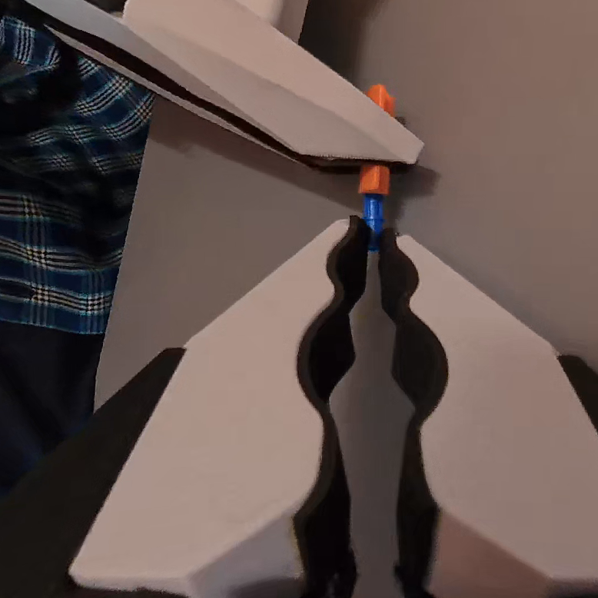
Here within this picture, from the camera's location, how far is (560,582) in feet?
0.199

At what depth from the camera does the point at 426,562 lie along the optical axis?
0.072m

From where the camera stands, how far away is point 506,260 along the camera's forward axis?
140 mm

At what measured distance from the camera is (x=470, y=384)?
8.6 cm

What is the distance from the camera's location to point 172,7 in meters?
0.117

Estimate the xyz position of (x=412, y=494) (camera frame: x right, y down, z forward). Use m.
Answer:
(0.015, 0.024, 0.074)

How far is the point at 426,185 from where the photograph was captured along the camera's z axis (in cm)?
15.5

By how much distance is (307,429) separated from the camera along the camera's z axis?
0.081 m

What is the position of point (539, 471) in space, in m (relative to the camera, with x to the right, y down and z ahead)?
(0.030, 0.021, 0.072)

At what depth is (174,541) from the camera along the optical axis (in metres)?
0.069

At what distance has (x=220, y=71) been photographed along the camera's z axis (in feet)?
0.405
